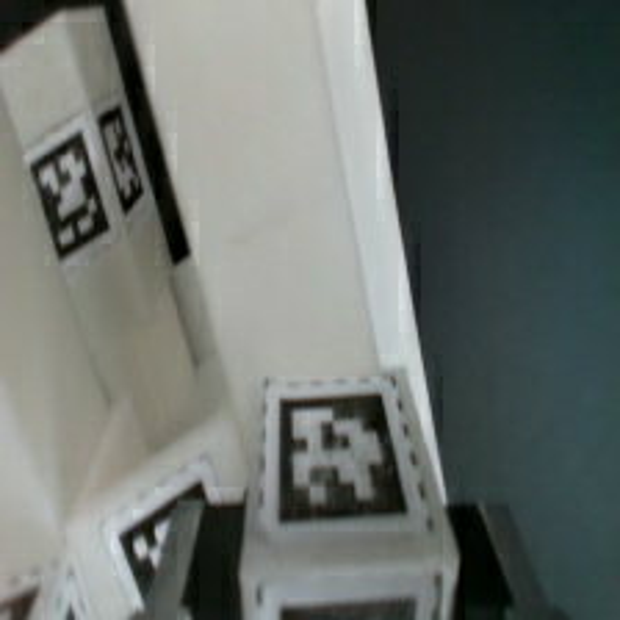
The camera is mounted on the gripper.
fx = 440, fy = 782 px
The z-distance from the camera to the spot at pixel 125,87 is 0.17 m.
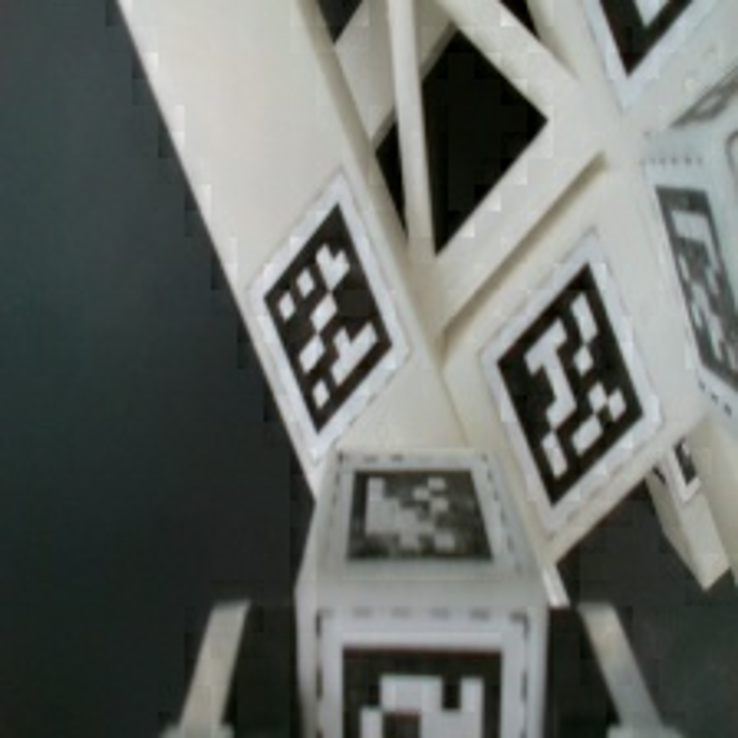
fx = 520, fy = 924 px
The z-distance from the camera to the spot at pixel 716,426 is 0.10 m.
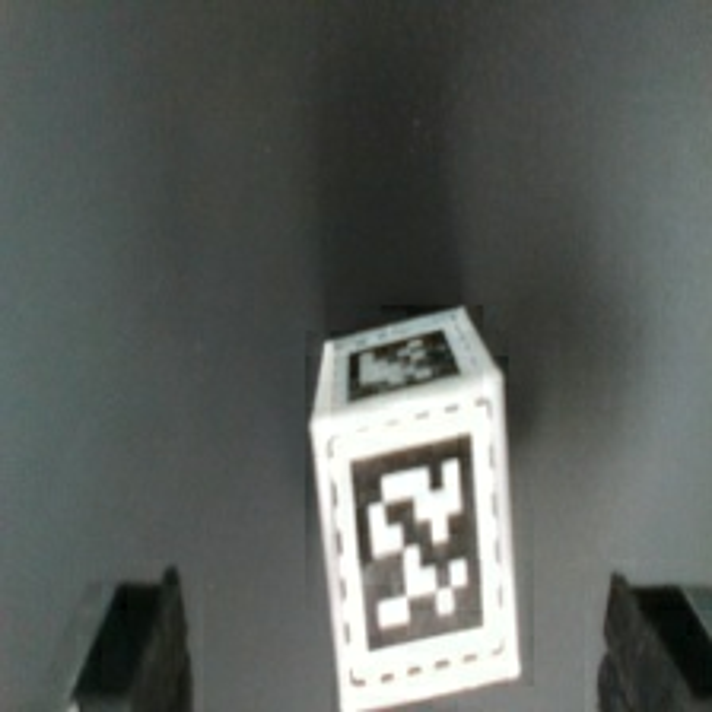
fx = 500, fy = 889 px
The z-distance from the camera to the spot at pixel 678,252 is 0.10 m.
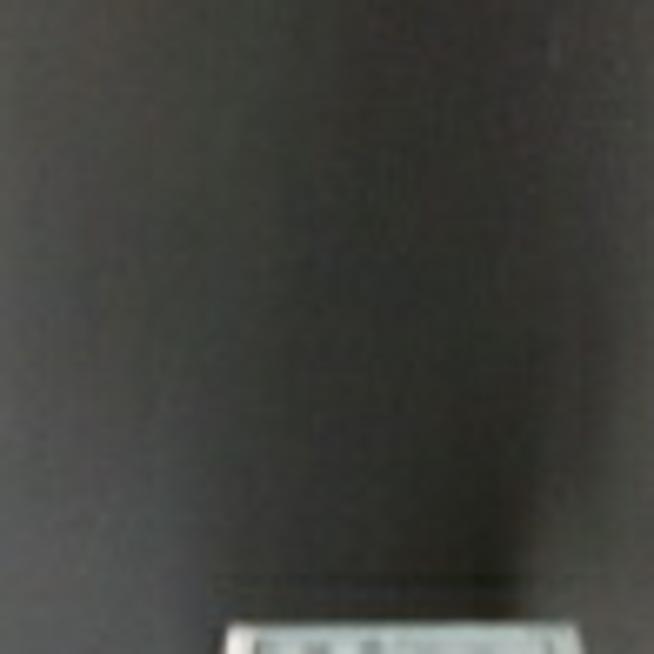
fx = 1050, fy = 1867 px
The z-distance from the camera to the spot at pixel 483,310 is 0.10 m.
